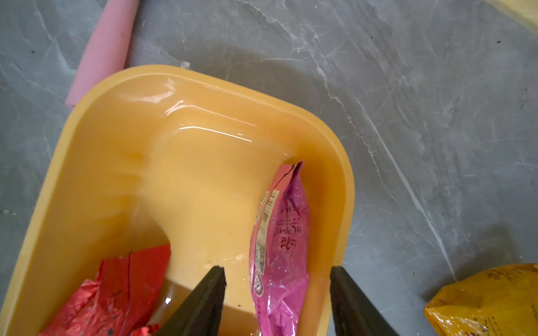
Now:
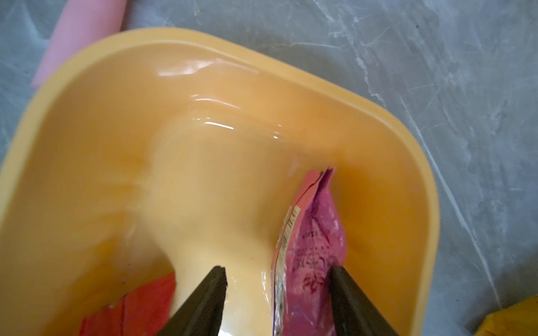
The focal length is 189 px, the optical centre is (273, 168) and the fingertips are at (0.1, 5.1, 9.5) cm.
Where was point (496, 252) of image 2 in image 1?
[451, 231]
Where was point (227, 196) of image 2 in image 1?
[211, 183]
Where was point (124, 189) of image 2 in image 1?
[130, 179]
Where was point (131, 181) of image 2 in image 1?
[135, 172]
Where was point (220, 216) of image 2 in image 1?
[206, 198]
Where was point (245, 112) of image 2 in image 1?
[222, 116]
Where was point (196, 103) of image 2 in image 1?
[182, 110]
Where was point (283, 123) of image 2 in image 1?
[254, 125]
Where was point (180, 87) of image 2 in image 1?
[167, 103]
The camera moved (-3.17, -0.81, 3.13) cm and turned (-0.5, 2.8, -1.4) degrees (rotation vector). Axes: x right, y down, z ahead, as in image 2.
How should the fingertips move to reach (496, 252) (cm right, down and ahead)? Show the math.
Same point in image 1: (451, 231)
Lens distortion: small
Without the rotation = (451, 231) rotated by (0.5, -2.8, 1.4) degrees = (432, 231)
Parallax in x = 432 - 496 = -64 px
Pixels from centre = 432 - 273 = 159 px
Depth = (focal length * move right - pixels from centre * move ahead) / parallax = (189 * (-3.17) - 159 * 3.13) / (-64) = (-599.13 - 497.67) / (-64) = -1096.8 / (-64) = 17.1 cm
Right of the camera ~ 20.2 cm
Down from the camera ~ 7.1 cm
Offset = (right, down, depth) - fingertips = (20.2, 7.1, 17.1) - (0.1, 5.1, 9.5) = (20.1, 2.0, 7.6) cm
Between the fingers? no
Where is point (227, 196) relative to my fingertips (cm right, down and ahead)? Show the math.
Same point in image 1: (211, 183)
Lens distortion: small
Without the rotation = (211, 183) rotated by (0.5, -2.8, 1.4) degrees = (200, 180)
Parallax in x = 200 - 227 = -27 px
Pixels from centre = 200 - 273 = -73 px
Depth = (focal length * move right - pixels from centre * move ahead) / parallax = (189 * (-3.17) - (-73) * 3.13) / (-27) = (-599.13 - (-228.49)) / (-27) = -370.64 / (-27) = 13.7 cm
Right of the camera = (x - centre x) * depth / focal length = (227 - 273) * 13.7 / 189 = -3.3 cm
Down from the camera = (y - centre y) * depth / focal length = (196 - 168) * 13.7 / 189 = 2.0 cm
Offset = (right, down, depth) - fingertips = (-3.3, 2.0, 13.7) - (0.1, 5.1, 9.5) = (-3.4, -3.1, 4.2) cm
Between the fingers? no
